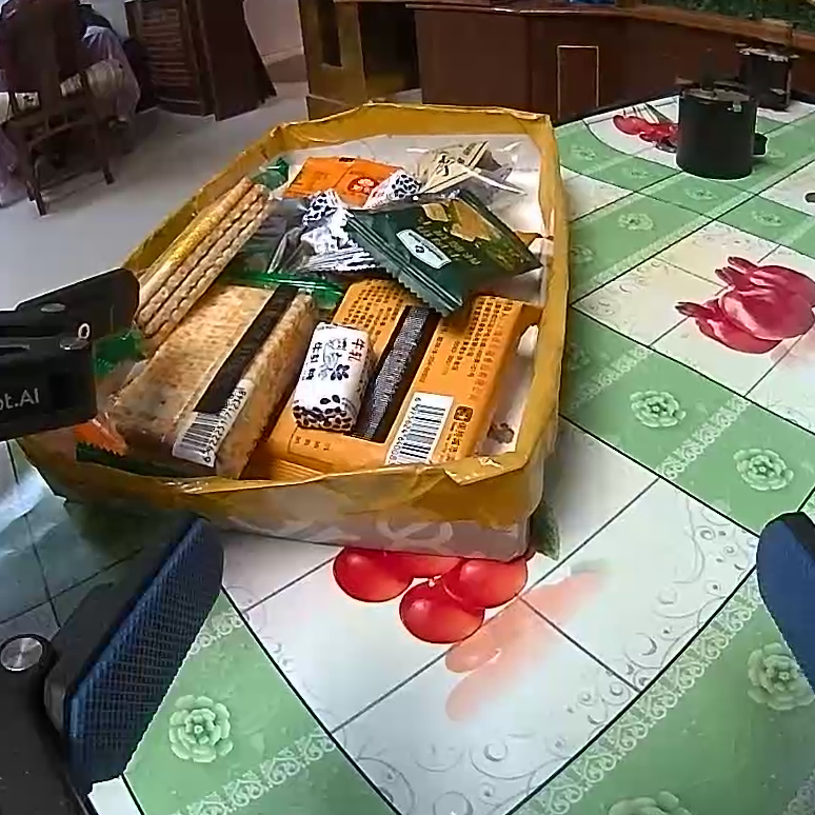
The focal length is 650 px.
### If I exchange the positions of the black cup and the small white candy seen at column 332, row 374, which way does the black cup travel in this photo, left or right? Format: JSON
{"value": "left"}

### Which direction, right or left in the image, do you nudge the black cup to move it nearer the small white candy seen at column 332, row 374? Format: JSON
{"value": "left"}

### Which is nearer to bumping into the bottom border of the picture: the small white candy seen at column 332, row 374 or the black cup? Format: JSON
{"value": "the small white candy"}

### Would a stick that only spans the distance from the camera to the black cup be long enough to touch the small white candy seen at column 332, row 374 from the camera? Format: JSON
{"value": "yes"}

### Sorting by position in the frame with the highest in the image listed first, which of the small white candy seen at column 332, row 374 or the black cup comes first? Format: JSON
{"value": "the black cup"}

